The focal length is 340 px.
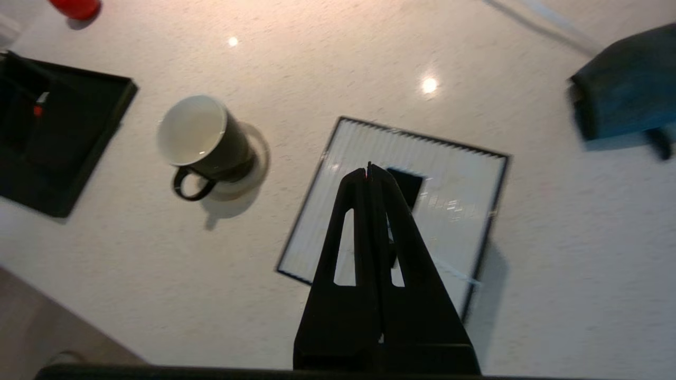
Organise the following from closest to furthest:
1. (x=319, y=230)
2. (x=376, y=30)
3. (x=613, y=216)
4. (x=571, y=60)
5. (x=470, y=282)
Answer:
1. (x=470, y=282)
2. (x=319, y=230)
3. (x=613, y=216)
4. (x=571, y=60)
5. (x=376, y=30)

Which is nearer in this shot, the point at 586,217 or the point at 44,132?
the point at 586,217

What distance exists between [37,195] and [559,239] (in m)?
0.731

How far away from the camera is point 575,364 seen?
12.06 inches

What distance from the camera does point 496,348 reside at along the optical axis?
32.5 centimetres

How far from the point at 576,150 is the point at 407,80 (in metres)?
0.213

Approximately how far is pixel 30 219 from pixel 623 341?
780mm

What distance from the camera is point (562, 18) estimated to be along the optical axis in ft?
1.380

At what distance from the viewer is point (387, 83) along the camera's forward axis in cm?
44.8

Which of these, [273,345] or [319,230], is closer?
[319,230]

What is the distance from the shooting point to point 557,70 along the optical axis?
403mm

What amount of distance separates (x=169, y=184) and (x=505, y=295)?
45.1 cm

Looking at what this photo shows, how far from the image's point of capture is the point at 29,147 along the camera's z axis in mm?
456

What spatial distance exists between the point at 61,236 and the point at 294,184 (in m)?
0.372

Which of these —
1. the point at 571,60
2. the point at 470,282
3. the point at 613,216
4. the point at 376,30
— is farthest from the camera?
the point at 376,30

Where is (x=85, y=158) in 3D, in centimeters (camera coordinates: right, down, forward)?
(-39.2, -5.2, 51.9)

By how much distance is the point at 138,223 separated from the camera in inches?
18.82

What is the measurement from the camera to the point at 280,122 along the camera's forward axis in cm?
47.2

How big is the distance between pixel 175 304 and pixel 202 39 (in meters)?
0.416

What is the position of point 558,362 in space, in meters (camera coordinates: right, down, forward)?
(0.203, 0.158, 0.310)

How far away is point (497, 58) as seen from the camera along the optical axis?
0.424m

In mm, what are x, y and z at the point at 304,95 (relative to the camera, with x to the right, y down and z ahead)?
(-48, -135, 476)

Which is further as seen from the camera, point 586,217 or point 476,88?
point 476,88
